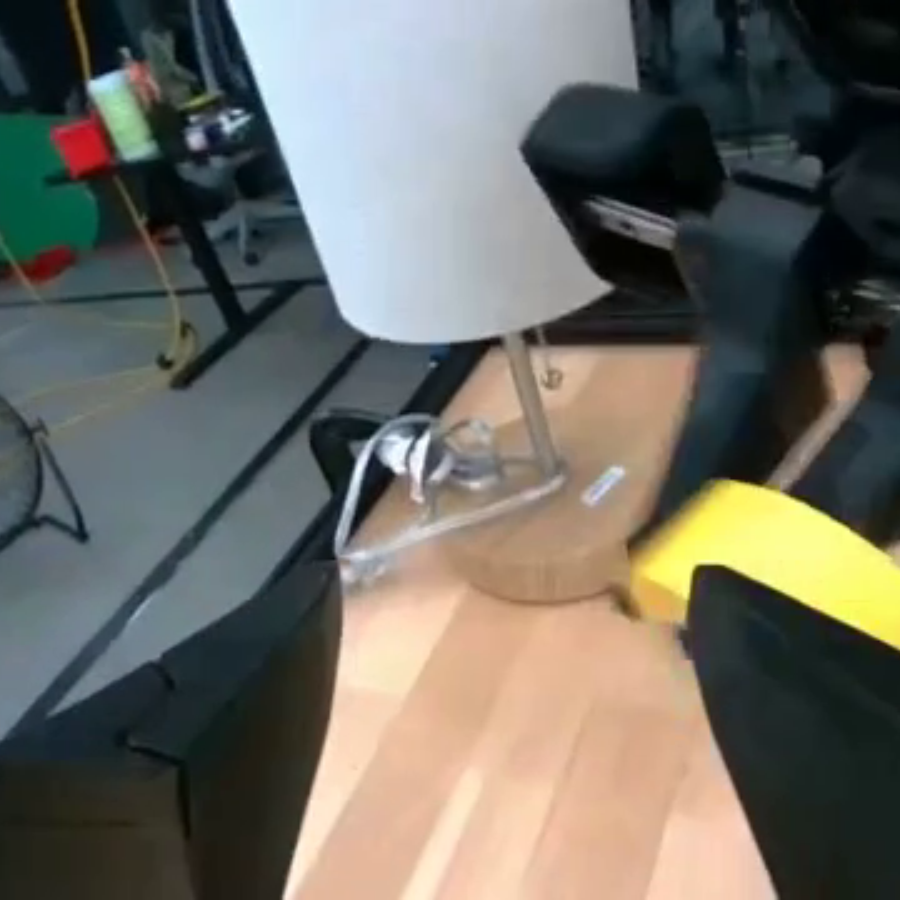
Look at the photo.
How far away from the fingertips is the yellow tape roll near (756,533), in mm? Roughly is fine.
~51 mm
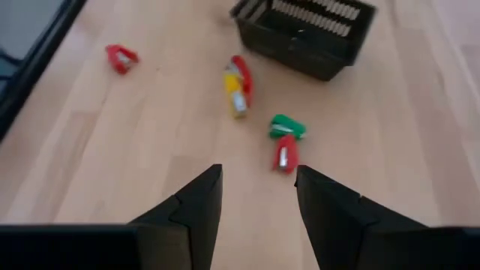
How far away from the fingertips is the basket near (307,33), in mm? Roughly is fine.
~308 mm
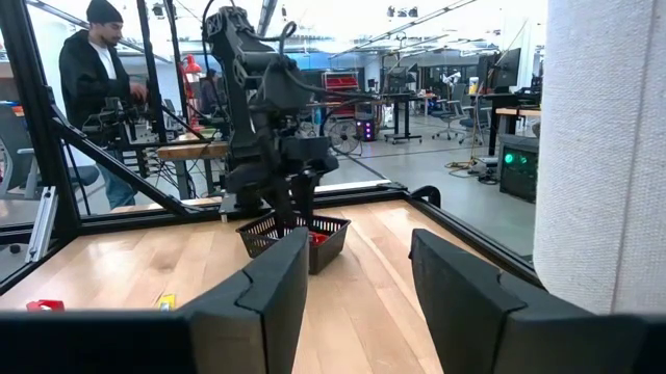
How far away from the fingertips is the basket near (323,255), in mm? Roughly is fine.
~403 mm
